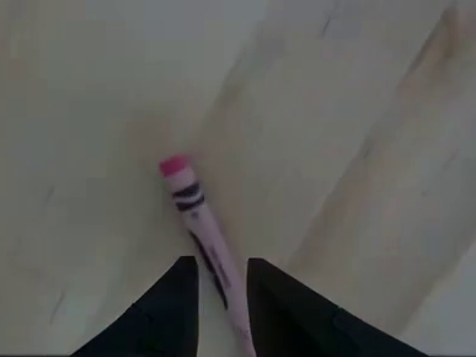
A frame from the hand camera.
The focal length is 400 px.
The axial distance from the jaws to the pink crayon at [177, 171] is 2cm.
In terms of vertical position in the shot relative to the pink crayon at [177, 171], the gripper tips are further down.
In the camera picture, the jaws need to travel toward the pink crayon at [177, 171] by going up.
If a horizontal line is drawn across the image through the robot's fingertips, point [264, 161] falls above it.
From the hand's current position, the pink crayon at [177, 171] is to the left.
